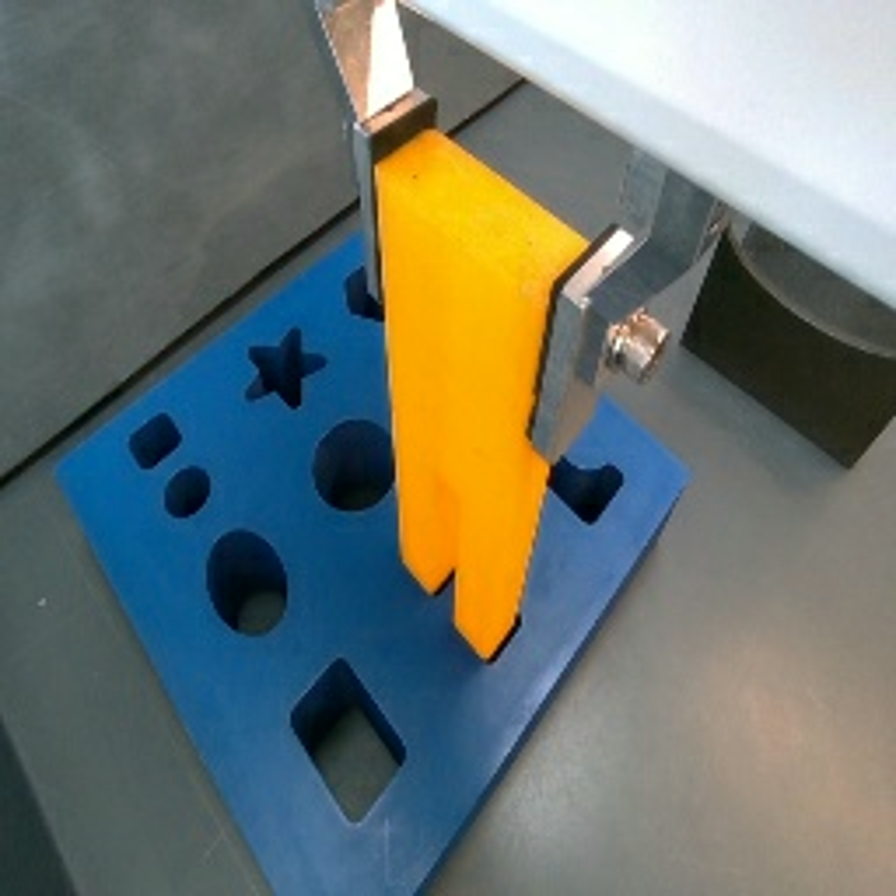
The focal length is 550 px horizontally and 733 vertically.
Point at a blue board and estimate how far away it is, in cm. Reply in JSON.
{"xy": [257, 477], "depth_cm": 27.1}
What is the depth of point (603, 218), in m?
0.44
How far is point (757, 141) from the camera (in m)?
0.07
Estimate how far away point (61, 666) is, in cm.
27.7
